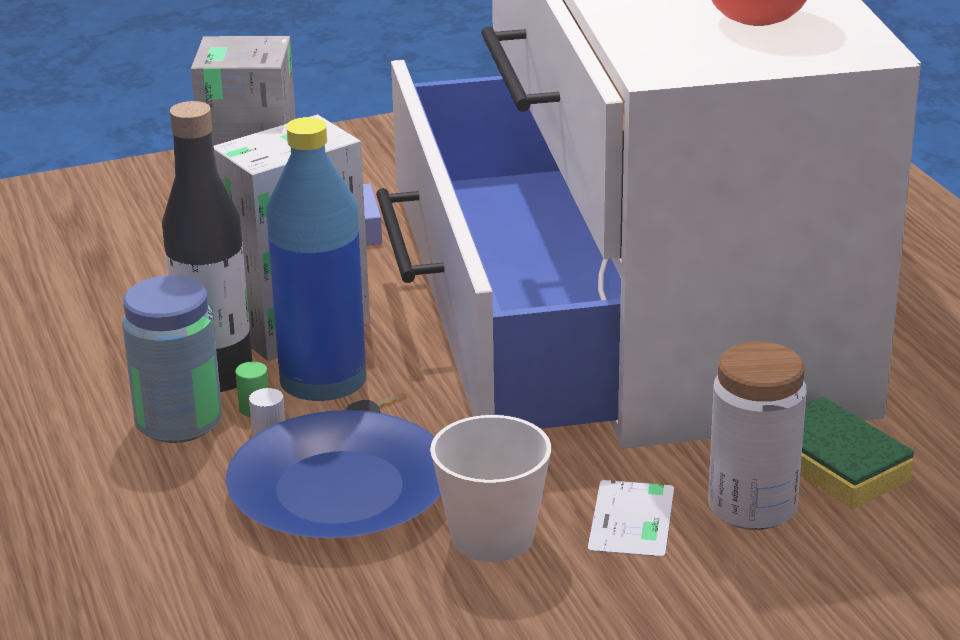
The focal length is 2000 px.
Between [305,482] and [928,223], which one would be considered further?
[928,223]

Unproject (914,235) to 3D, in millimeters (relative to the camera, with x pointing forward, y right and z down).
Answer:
(1793, 389, -76)

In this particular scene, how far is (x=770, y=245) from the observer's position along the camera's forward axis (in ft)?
4.725

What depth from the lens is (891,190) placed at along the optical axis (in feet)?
4.709

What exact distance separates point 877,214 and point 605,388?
0.238 metres

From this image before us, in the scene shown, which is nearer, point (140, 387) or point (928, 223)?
point (140, 387)

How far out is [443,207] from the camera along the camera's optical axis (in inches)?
61.52

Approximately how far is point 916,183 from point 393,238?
546 millimetres

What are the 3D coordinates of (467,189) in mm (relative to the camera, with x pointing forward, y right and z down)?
(1854, -12, -121)

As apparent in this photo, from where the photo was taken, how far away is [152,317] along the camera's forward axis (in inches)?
57.66

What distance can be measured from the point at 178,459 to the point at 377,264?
1.087ft

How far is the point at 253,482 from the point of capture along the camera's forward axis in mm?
1456

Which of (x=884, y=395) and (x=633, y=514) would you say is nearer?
(x=633, y=514)

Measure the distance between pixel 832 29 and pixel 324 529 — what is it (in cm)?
51.2

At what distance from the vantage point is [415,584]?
1.367m

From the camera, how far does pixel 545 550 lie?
1.398 meters

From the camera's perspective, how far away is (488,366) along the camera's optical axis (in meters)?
1.470
